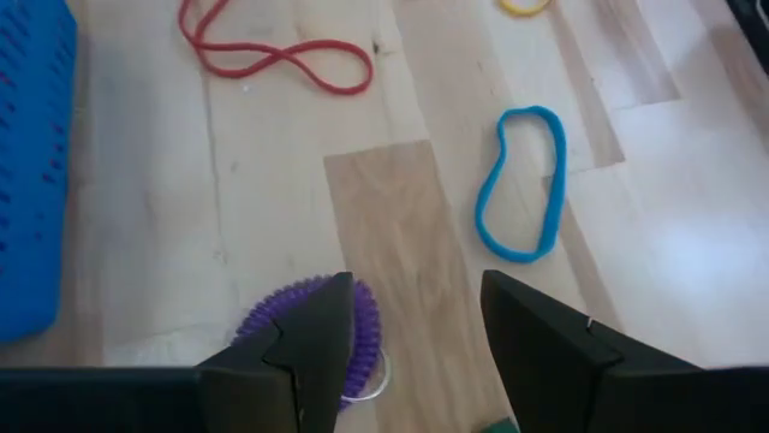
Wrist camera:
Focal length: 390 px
**On which side, left or right, of the fingers is the blue basket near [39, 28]?
(A) right
(B) left**
(B)

**Is the purple coil on the gripper's line, within 5 cm?
(A) Yes
(B) No**
(A)

**If the gripper moves 12 cm in the direction it points, is it still short of the blue basket, or not?
(A) Yes
(B) No**
(B)

**In the wrist camera's image, what's the vertical gap between the blue basket and the gripper's pointing direction?
(A) down 7.2 cm
(B) up 7.2 cm**
(B)

